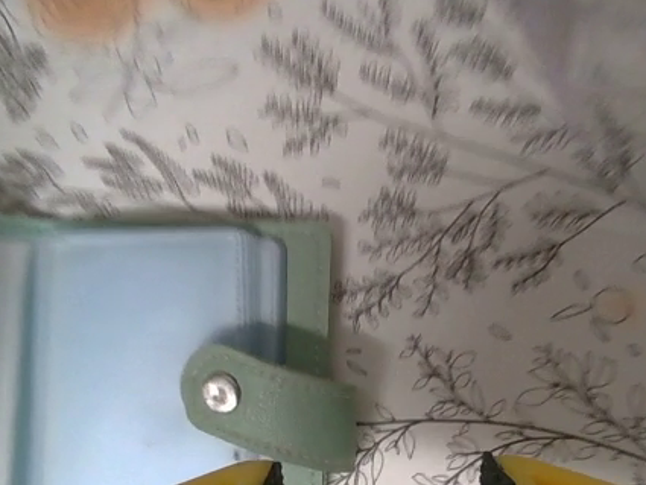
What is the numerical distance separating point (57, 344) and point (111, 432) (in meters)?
0.028

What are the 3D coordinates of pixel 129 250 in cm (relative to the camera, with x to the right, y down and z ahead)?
(-5.2, 0.2, 16.5)

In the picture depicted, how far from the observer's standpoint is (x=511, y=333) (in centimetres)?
14.4

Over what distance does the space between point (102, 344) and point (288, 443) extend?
5.9 centimetres

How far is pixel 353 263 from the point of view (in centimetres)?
15.5

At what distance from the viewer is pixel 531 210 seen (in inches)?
5.76

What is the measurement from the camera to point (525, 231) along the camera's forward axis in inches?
5.75

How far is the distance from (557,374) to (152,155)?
123 mm

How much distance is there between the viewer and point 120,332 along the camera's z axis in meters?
0.163

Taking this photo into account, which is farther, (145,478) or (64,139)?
(64,139)

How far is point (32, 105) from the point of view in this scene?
182mm

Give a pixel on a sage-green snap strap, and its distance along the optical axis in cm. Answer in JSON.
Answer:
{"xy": [265, 405], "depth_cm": 14.1}

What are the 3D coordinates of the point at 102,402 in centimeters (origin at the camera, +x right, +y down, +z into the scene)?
(-5.8, 4.2, 16.1)

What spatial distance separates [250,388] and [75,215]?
75 mm

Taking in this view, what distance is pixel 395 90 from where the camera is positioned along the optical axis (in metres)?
0.158

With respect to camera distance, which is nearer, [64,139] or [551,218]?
[551,218]

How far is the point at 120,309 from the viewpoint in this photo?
0.163m
